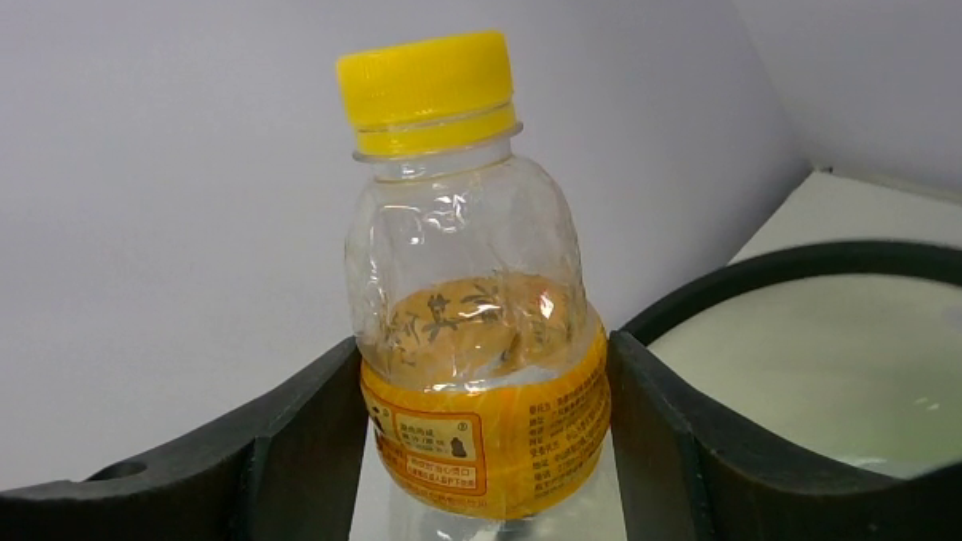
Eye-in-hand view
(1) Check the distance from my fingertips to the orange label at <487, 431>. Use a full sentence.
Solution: The orange label at <487, 431> sits 38 mm from the gripper's fingertips.
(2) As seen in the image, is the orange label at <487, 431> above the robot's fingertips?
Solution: No.
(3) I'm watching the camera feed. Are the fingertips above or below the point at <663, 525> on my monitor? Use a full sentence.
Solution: The fingertips appear above the point at <663, 525> in the picture.
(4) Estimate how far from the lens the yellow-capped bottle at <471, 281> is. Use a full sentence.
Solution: Relative to the camera, the yellow-capped bottle at <471, 281> sits at a depth of 116 mm.
